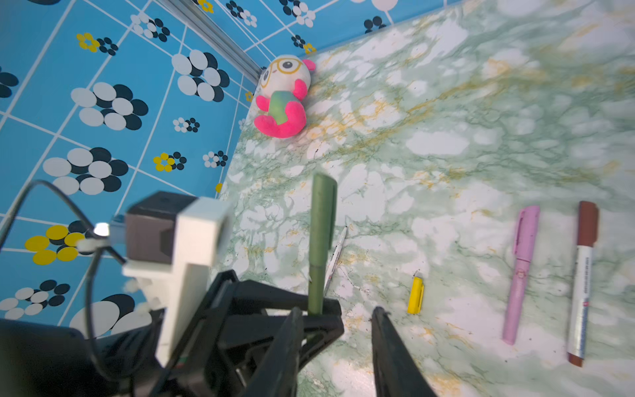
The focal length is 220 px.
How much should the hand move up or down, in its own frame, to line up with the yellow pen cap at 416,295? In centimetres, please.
down by 14.1 centimetres
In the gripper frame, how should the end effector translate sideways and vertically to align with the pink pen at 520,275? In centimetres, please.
right by 19.1 centimetres, down by 8.5 centimetres
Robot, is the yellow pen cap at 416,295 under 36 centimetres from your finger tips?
yes
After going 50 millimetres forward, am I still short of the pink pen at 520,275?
yes
